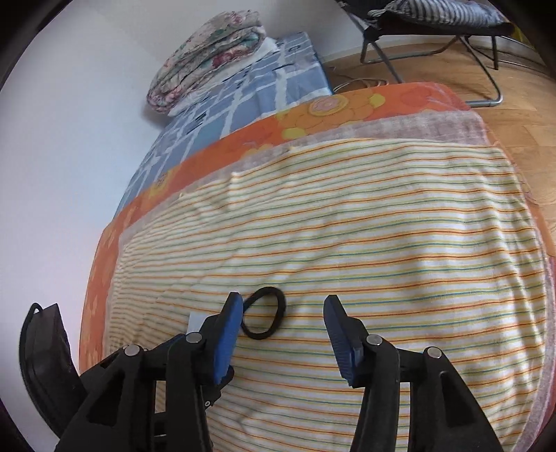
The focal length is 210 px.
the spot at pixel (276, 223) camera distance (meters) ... 0.190
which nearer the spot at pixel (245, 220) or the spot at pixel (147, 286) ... spot at pixel (245, 220)
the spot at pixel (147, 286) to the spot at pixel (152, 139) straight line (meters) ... 1.165
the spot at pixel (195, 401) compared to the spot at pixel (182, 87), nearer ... spot at pixel (195, 401)
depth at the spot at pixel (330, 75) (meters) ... 0.934
